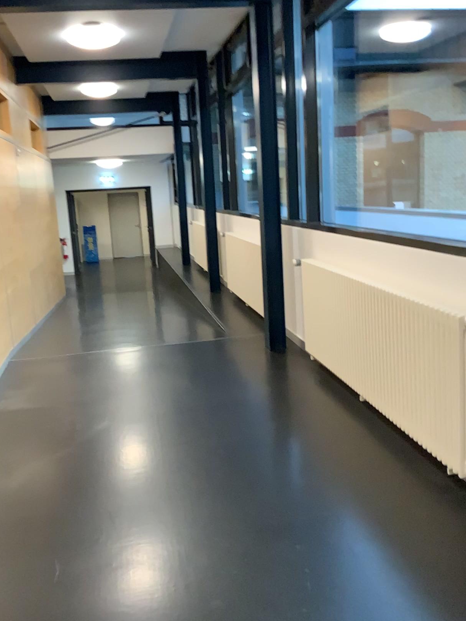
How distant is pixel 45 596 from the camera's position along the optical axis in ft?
7.39

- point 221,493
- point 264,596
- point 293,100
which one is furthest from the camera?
point 293,100

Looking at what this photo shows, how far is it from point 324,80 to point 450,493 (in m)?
3.31

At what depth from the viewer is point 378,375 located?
350 centimetres

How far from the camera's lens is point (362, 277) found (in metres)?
3.61

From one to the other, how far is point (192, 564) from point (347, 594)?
0.59 metres

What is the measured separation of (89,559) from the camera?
245 cm

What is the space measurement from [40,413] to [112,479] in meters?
1.20

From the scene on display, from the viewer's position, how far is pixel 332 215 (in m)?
4.80

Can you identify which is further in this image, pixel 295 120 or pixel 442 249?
pixel 295 120

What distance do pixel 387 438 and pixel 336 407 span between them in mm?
552

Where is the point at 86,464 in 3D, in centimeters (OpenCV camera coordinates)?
(-79, 83, 329)

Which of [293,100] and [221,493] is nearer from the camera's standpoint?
[221,493]

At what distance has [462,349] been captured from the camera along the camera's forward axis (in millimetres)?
2588

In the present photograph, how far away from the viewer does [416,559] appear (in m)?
2.34

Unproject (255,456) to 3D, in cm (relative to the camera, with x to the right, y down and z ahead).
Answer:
(12, 77, 329)

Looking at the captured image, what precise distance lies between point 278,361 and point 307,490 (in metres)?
2.05

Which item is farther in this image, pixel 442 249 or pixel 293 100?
pixel 293 100

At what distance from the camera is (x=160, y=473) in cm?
315

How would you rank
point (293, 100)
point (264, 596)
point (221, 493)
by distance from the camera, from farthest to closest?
1. point (293, 100)
2. point (221, 493)
3. point (264, 596)

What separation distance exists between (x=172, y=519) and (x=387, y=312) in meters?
1.52

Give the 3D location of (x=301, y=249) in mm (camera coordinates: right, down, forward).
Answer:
(554, -494, 4930)

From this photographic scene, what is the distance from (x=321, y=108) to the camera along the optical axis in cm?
477
